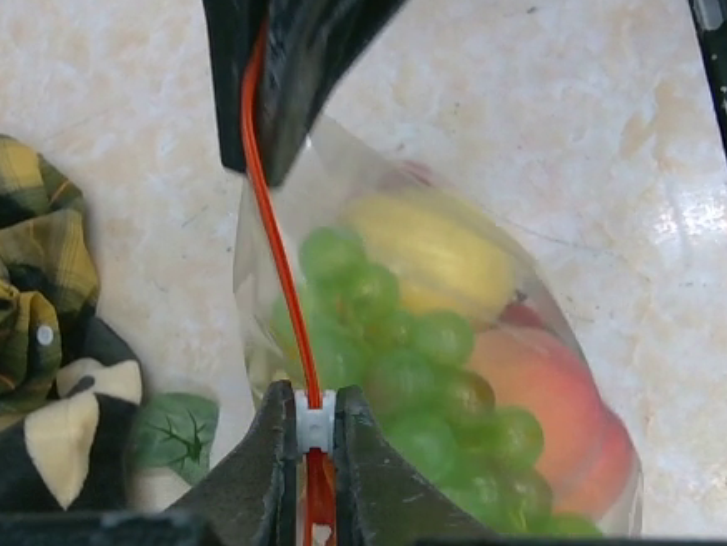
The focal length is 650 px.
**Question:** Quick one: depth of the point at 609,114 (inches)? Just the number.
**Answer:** 15.7

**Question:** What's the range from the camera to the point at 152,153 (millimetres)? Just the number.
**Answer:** 487

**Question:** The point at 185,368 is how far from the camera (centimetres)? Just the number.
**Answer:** 43.3

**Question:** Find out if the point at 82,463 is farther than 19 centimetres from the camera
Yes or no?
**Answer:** yes

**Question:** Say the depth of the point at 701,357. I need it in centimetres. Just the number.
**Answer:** 35.2

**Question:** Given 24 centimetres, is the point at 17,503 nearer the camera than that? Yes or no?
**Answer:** no

